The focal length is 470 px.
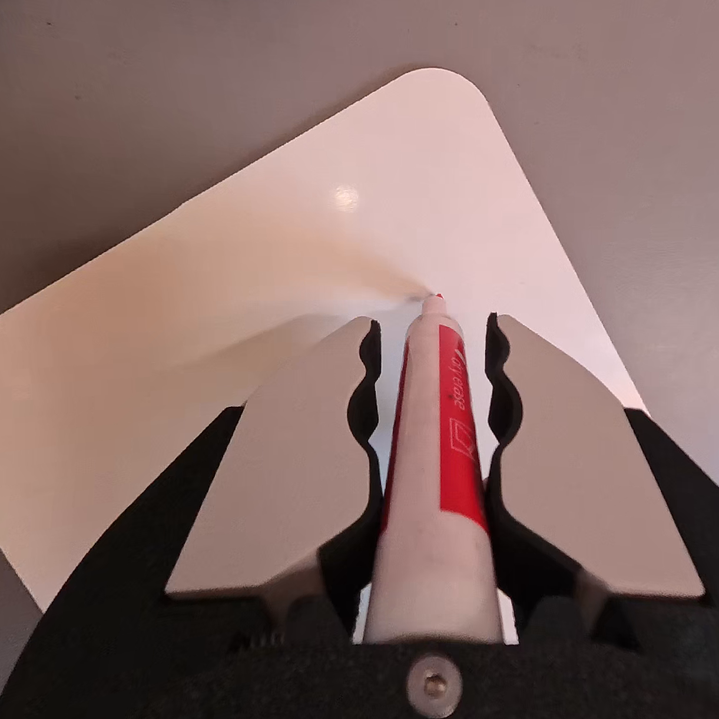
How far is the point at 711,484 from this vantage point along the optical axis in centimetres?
6.9

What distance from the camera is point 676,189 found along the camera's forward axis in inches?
5.79

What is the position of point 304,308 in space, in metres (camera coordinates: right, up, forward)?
(-0.017, 0.018, 0.172)

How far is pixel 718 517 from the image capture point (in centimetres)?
6.4

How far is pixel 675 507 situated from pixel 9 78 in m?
0.234

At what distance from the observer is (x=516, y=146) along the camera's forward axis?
0.155 m

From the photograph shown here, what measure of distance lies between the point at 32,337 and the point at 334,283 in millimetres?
109

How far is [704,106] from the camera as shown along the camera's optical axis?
0.143 metres

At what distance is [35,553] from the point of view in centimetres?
19.8

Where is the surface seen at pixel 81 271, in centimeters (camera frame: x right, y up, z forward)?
(-9.4, 3.1, 18.4)

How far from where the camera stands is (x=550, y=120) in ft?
0.500

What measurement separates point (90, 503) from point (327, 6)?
194 mm

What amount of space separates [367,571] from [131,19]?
0.193 m

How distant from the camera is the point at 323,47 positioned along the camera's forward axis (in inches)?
6.44

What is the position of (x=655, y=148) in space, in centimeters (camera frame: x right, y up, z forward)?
(10.2, 7.3, 14.7)

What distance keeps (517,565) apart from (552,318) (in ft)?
0.359

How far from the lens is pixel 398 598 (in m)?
0.061

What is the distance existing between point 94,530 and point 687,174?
0.812 ft
